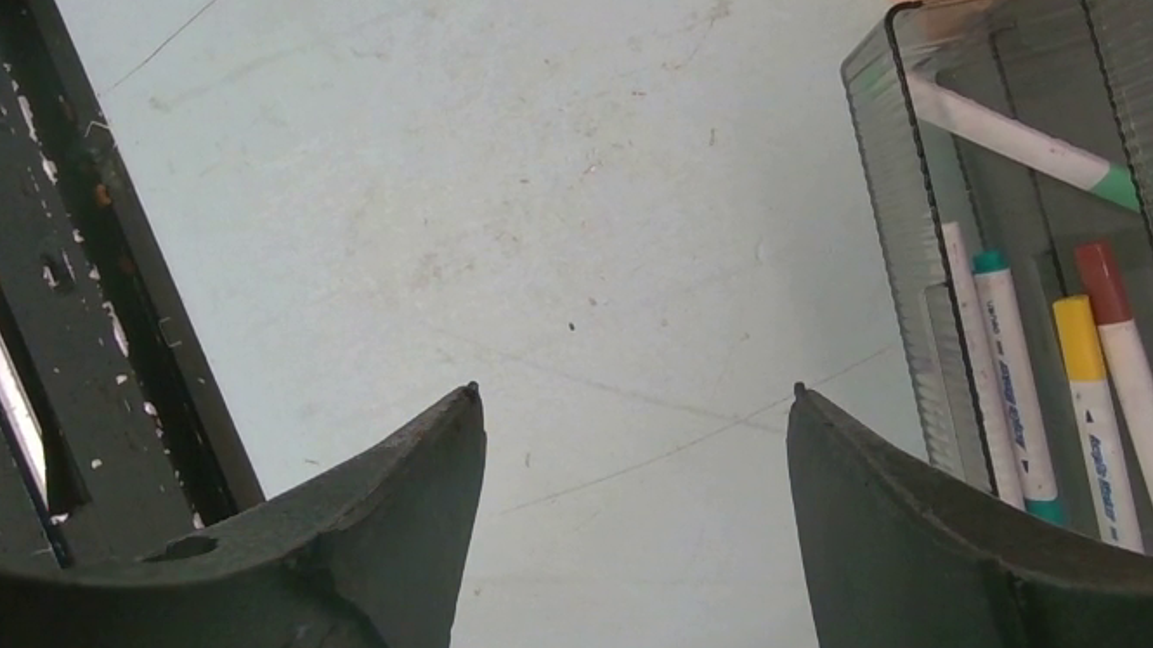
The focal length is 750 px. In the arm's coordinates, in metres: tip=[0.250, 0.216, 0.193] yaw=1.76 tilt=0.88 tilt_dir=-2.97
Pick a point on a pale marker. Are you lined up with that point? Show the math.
Pale marker: pixel (1103, 447)
Where the gripper would land if it went straight down: (622, 351)
Error right in the image ≈ 0.172 m
Error up in the image ≈ -0.031 m
Image right, in the arm's axes = (cos(yaw), sin(yaw)) = (cos(1.76), sin(1.76)) = (-0.188, 0.982)
Image up, in the arm's axes = (-sin(yaw), cos(yaw)) = (-0.982, -0.188)
Move = error right × image right + error up × image up = 0.172 × (-0.188, 0.982) + (-0.031) × (-0.982, -0.188) = (-0.002, 0.175) m
Goal = tip + move = (0.250, 0.216) + (-0.002, 0.175) = (0.248, 0.391) m
Length of the move = √((-0.002)² + 0.175²) = 0.175 m
Lined up (within 0.02 m)? 0.175 ≥ 0.02, so no
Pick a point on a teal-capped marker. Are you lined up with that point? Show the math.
Teal-capped marker: pixel (990, 264)
Where the gripper would land if it went straight down: (622, 351)
Error right in the image ≈ 0.129 m
Error up in the image ≈ 0.035 m
Image right, in the arm's axes = (cos(yaw), sin(yaw)) = (cos(1.76), sin(1.76)) = (-0.188, 0.982)
Image up, in the arm's axes = (-sin(yaw), cos(yaw)) = (-0.982, -0.188)
Move = error right × image right + error up × image up = 0.129 × (-0.188, 0.982) + 0.035 × (-0.982, -0.188) = (-0.059, 0.120) m
Goal = tip + move = (0.250, 0.216) + (-0.059, 0.120) = (0.191, 0.336) m
Length of the move = √((-0.059)² + 0.120²) = 0.134 m
Lined up (within 0.02 m)? 0.134 ≥ 0.02, so no
